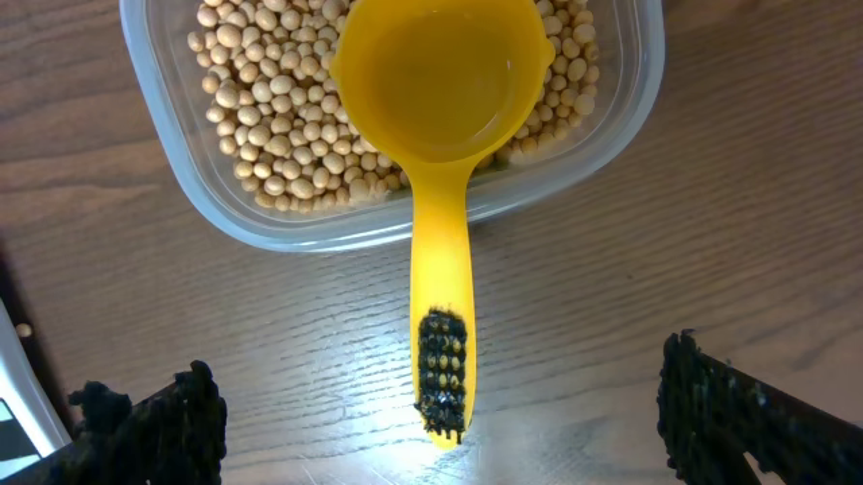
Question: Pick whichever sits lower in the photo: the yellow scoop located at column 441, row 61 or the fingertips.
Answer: the fingertips

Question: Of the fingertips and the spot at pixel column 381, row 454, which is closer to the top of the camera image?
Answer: the fingertips

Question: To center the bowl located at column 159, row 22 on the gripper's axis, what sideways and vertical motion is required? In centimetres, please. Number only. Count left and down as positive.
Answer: [8.5, -7.7]

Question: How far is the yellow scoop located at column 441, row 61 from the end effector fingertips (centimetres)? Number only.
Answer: 10.7

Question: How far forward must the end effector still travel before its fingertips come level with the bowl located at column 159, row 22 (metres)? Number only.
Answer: 0.081

